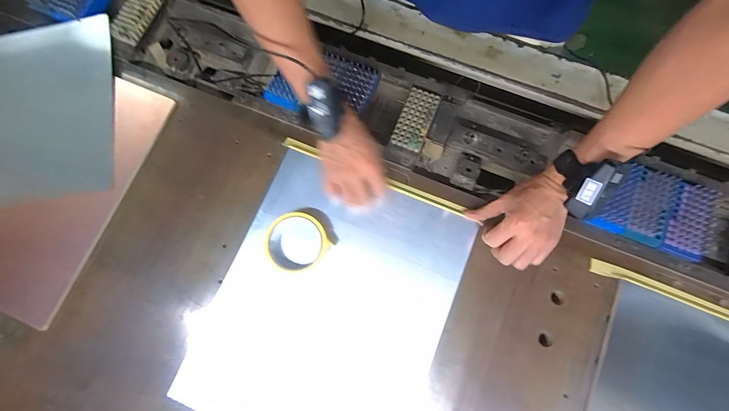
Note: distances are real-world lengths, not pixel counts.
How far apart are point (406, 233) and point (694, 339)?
44.7 cm

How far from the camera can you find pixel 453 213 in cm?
49.3

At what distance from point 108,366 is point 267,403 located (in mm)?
238

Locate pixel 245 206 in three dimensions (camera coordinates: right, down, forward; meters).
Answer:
(-0.189, 0.001, 0.505)

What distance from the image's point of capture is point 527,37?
497 mm

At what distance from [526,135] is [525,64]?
121 millimetres

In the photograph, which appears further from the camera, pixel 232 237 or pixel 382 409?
pixel 232 237

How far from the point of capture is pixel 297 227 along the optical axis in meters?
0.515

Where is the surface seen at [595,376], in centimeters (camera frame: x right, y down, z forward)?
(32.8, 24.3, 45.2)

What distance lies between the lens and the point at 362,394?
44.9cm

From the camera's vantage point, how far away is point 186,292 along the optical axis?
1.568ft

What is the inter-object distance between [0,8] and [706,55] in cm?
113.4

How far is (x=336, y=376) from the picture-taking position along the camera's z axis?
0.455m

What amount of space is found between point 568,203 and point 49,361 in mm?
752

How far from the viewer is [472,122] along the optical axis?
0.541m

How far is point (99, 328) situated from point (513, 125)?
736 mm

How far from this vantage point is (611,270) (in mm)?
479

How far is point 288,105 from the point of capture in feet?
1.738

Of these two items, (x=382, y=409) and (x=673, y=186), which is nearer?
(x=382, y=409)

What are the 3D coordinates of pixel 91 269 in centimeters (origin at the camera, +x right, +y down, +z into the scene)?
(-42.2, 9.8, 49.1)
